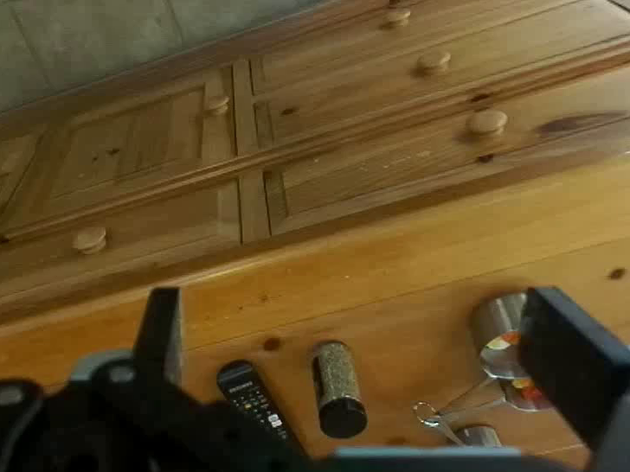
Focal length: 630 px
- Compute the depth of the container @ 339,390 in camera coordinates.
Options: 23.6 inches | 15.6 inches | 6.9 inches | 10.4 inches
- 23.6 inches
- Now find how far the spot at 568,289 is from the container @ 339,390.
Options: 3.1 inches | 5.4 inches | 9.6 inches | 1.8 inches
- 9.6 inches
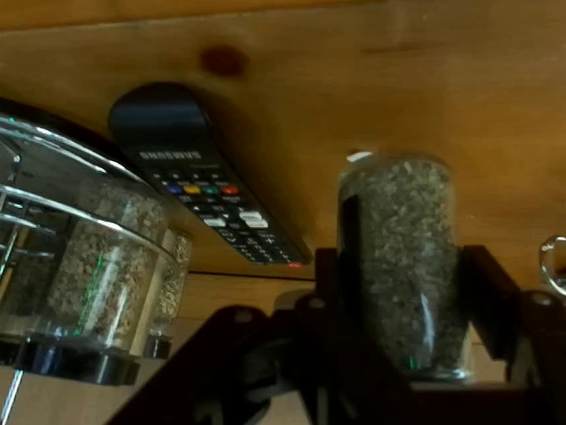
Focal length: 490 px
- Compute the depth of the container @ 401,255 in camera coordinates.
Options: 12.2 inches | 5.6 inches
- 5.6 inches
- Now find how far the remote @ 212,177 is from the spot at 190,124.
Options: 0.8 inches | 1.9 inches | 1.2 inches | 2.9 inches
- 1.2 inches
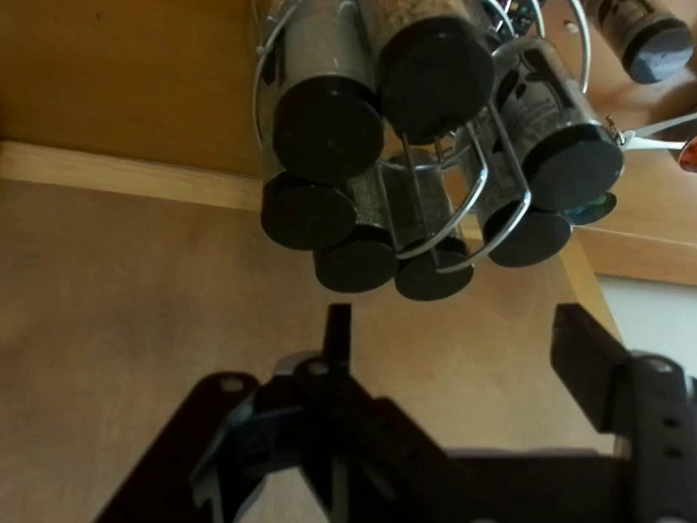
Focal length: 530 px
- Compute the depth of the spot at 600,347 in camera coordinates.
Options: 8.9 inches | 15.0 inches | 5.3 inches
- 5.3 inches
- Now find how far the container @ 638,39 is from the spot at 280,263.
Options: 12.8 inches | 8.4 inches | 29.8 inches | 19.6 inches
- 12.8 inches
